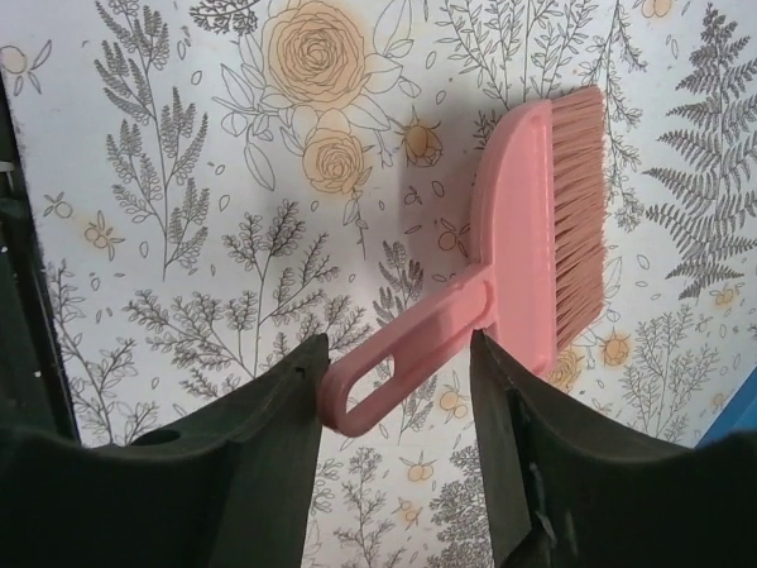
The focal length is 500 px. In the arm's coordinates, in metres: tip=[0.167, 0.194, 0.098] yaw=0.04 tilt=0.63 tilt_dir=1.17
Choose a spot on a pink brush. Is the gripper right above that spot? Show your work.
Pink brush: at (532, 285)
Going straight down, the gripper lands at: (400, 345)
Offset right in the picture ≈ 0.069 m
Offset up in the picture ≈ -0.001 m
Picture right, in the arm's axes = (cos(yaw), sin(yaw)) = (cos(0.04), sin(0.04)) = (0.999, 0.040)
Picture up, in the arm's axes = (-sin(yaw), cos(yaw)) = (-0.040, 0.999)
Move = offset right · picture right + offset up · picture up = 0.069 · (0.999, 0.040) + (-0.001) · (-0.040, 0.999) = (0.069, 0.002) m
Target = tip + move = (0.167, 0.194) + (0.069, 0.002) = (0.236, 0.196) m
Distance to move = √(0.069² + 0.002²) = 0.069 m
Lined up (within 0.02 m)? 0.069 ≥ 0.02, so no
